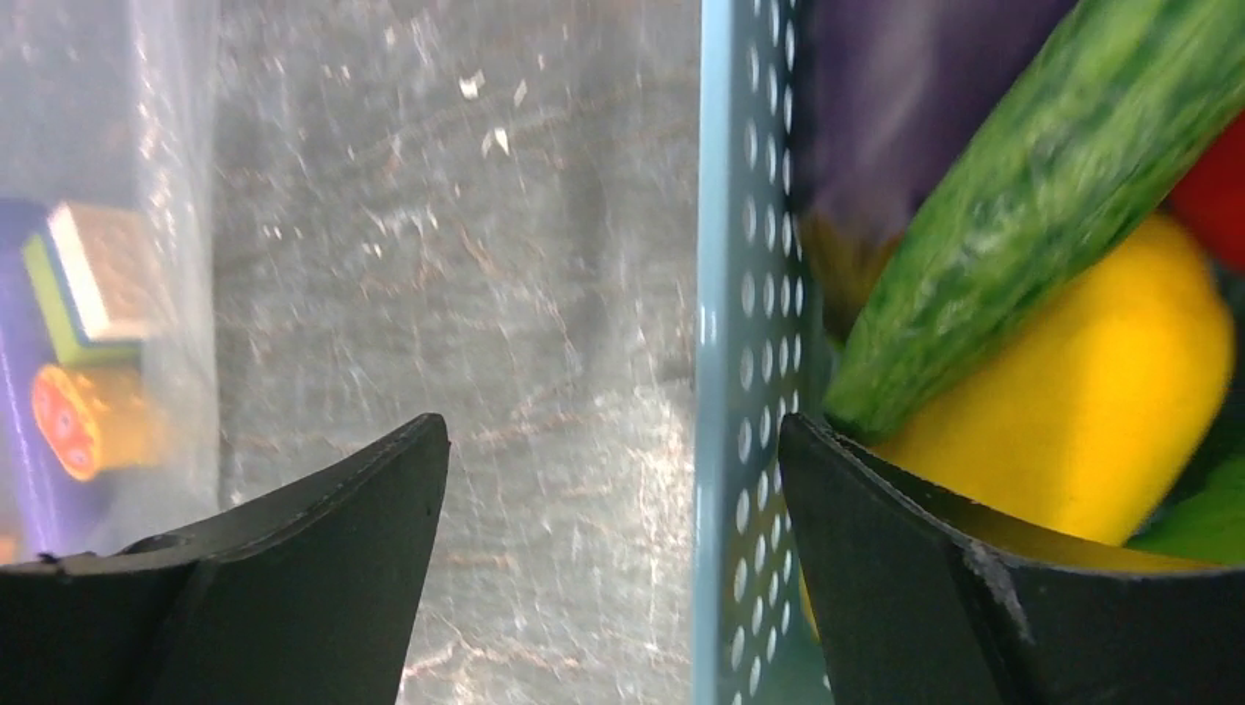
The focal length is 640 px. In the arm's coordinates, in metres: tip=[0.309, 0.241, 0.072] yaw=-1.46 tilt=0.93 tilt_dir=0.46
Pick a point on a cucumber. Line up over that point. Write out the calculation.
Cucumber: pixel (1122, 102)
Where the gripper would land: (695, 399)
Gap right in the picture ≈ 0.091 m
Gap up in the picture ≈ 0.054 m
Picture right, in the arm's axes = (cos(yaw), sin(yaw)) = (cos(-1.46), sin(-1.46)) = (0.111, -0.994)
Picture up, in the arm's axes = (-sin(yaw), cos(yaw)) = (0.994, 0.111)
Move = gap right × picture right + gap up × picture up = 0.091 × (0.111, -0.994) + 0.054 × (0.994, 0.111) = (0.064, -0.084) m
Goal = tip + move = (0.309, 0.241) + (0.064, -0.084) = (0.373, 0.157) m
Distance to move = √(0.064² + (-0.084)²) = 0.106 m
Lined up before moving (within 0.02 m)? 0.106 ≥ 0.02, so no
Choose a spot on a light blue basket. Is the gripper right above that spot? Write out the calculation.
Light blue basket: pixel (758, 664)
Where the gripper would land: (695, 399)
Gap right in the picture ≈ 0.033 m
Gap up in the picture ≈ -0.055 m
Picture right, in the arm's axes = (cos(yaw), sin(yaw)) = (cos(-1.46), sin(-1.46)) = (0.111, -0.994)
Picture up, in the arm's axes = (-sin(yaw), cos(yaw)) = (0.994, 0.111)
Move = gap right × picture right + gap up × picture up = 0.033 × (0.111, -0.994) + (-0.055) × (0.994, 0.111) = (-0.051, -0.039) m
Goal = tip + move = (0.309, 0.241) + (-0.051, -0.039) = (0.258, 0.202) m
Distance to move = √((-0.051)² + (-0.039)²) = 0.064 m
Lined up (within 0.02 m)? 0.064 ≥ 0.02, so no
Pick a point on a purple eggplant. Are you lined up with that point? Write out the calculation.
Purple eggplant: pixel (909, 65)
Where the gripper would land: (695, 399)
Gap right in the picture ≈ 0.063 m
Gap up in the picture ≈ 0.071 m
Picture right, in the arm's axes = (cos(yaw), sin(yaw)) = (cos(-1.46), sin(-1.46)) = (0.111, -0.994)
Picture up, in the arm's axes = (-sin(yaw), cos(yaw)) = (0.994, 0.111)
Move = gap right × picture right + gap up × picture up = 0.063 × (0.111, -0.994) + 0.071 × (0.994, 0.111) = (0.078, -0.055) m
Goal = tip + move = (0.309, 0.241) + (0.078, -0.055) = (0.387, 0.186) m
Distance to move = √(0.078² + (-0.055)²) = 0.095 m
Lined up (within 0.02 m)? 0.095 ≥ 0.02, so no
